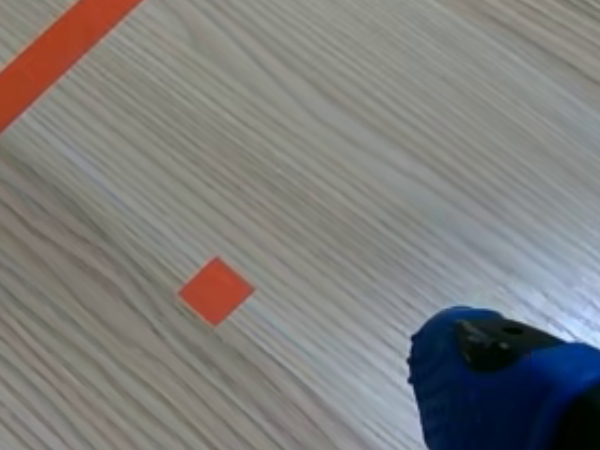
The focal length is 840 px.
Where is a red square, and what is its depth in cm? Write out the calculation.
Location: (217, 288)
Endpoints: (196, 311), (235, 272)
Size in pixels = √((235 - 196)² + (311 - 272)²) = 55 px
True size ≈ 2.0 cm
Distance from the camera = focal length · true size / size in pixels = 840 · 2.0 / 55 = 30.5 cm
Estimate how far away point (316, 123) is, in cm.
31.9
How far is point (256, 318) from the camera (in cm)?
29.7
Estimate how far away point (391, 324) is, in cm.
29.4
